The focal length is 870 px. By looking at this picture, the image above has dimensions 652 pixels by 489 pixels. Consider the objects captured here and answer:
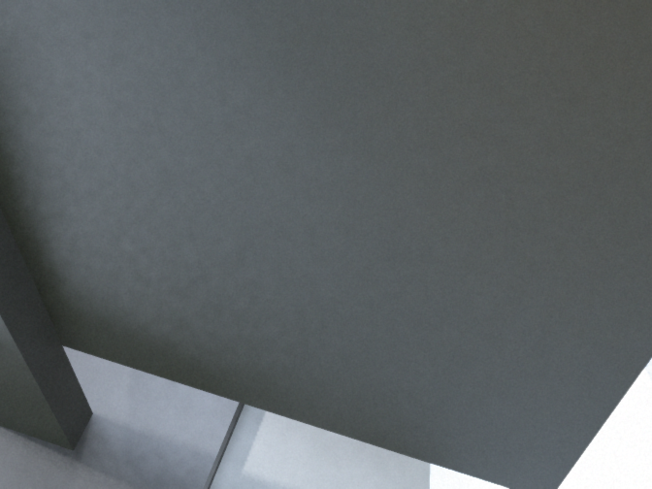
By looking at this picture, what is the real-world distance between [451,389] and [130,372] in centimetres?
25.1

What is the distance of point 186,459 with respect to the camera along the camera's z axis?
20.02 inches

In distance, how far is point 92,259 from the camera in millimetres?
371

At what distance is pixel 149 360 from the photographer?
0.437m

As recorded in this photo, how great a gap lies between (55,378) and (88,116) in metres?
0.211

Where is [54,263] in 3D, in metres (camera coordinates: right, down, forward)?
(-0.120, 0.008, 0.385)

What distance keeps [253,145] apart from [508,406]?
0.526ft

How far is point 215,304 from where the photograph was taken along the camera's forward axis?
36.7 centimetres

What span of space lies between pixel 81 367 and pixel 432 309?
299 millimetres

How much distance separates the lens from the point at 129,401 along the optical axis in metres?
0.529

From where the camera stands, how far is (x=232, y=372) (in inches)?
16.38

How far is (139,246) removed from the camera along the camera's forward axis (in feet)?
1.146

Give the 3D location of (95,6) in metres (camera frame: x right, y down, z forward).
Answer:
(-0.066, -0.068, 0.248)

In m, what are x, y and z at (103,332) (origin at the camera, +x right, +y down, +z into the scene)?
(-0.110, 0.043, 0.427)

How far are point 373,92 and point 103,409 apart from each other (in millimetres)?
351

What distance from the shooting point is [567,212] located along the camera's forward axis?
254 mm

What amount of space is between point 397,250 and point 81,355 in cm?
31.4

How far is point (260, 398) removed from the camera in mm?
430
